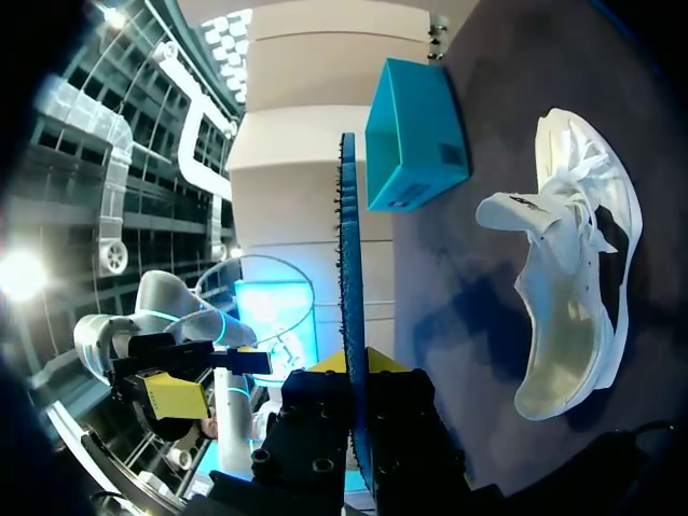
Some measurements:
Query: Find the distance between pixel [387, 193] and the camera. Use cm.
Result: I'd say 50.8 centimetres.
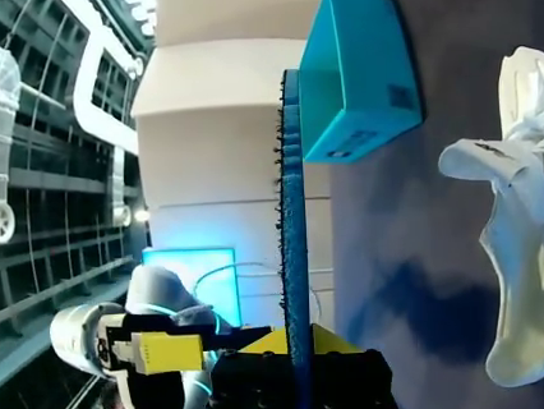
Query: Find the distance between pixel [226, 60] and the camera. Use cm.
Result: I'd say 177.2 centimetres.
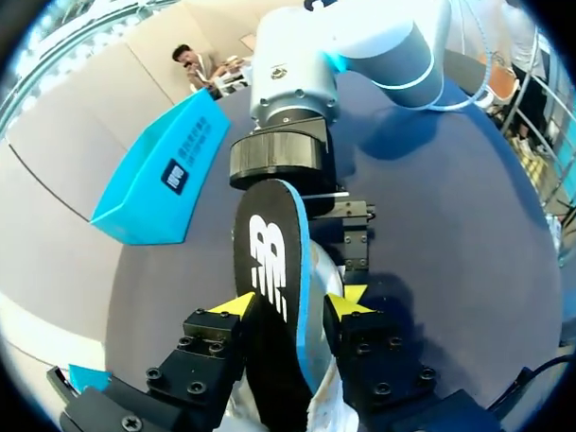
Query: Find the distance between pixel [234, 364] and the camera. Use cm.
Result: I'd say 6.6 centimetres.
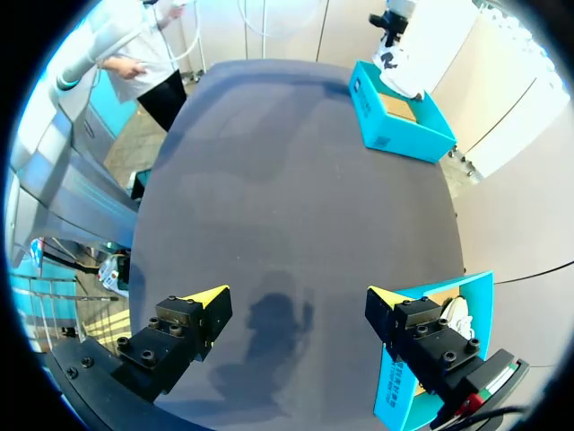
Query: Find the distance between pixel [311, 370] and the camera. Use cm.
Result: I'd say 31.8 centimetres.
